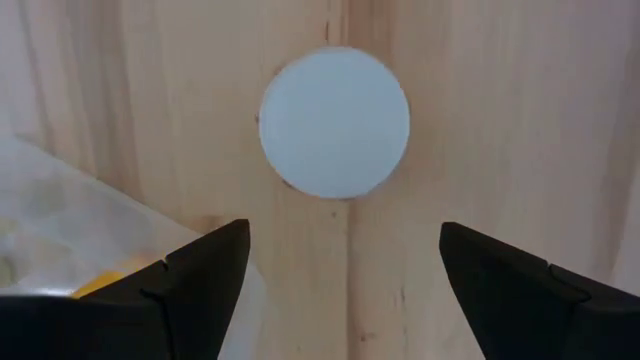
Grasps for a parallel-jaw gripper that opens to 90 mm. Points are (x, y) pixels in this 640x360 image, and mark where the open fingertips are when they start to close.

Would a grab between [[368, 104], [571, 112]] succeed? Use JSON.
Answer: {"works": false, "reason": "finger_hits_object"}

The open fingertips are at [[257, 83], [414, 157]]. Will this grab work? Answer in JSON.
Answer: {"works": true}

